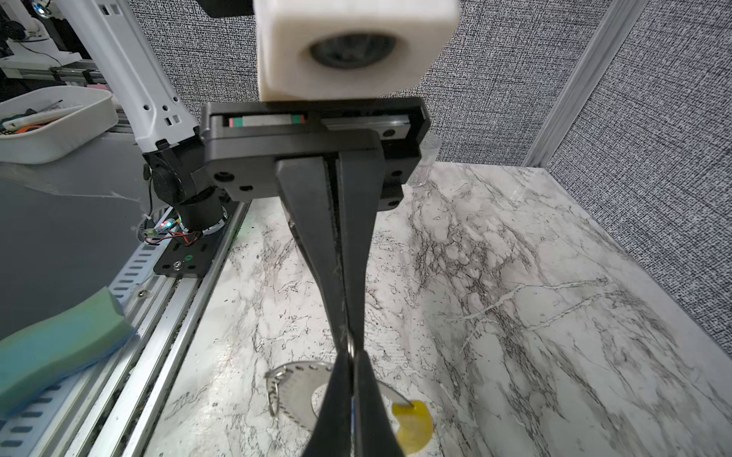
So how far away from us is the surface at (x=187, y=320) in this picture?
about 32.2 centimetres
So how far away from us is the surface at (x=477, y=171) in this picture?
about 63.8 centimetres
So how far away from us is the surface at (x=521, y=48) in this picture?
about 56.8 centimetres
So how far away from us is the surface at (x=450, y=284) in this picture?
about 39.3 centimetres
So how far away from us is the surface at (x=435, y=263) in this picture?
about 41.8 centimetres
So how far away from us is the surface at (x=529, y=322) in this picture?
about 35.8 centimetres
